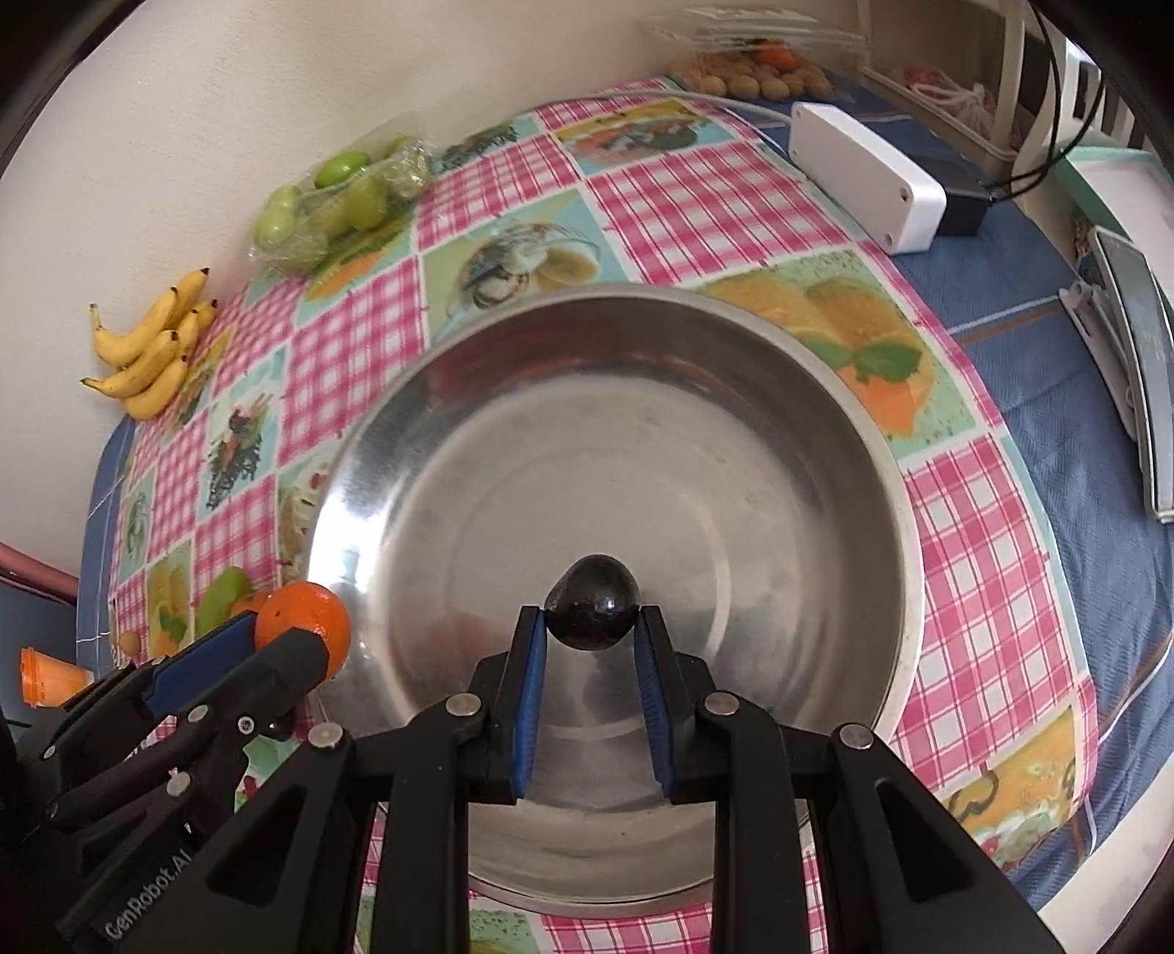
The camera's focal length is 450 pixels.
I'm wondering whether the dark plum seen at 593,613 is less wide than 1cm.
Nope
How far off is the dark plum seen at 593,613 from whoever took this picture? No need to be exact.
Depth: 11cm.
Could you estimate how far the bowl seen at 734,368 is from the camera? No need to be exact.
16cm.
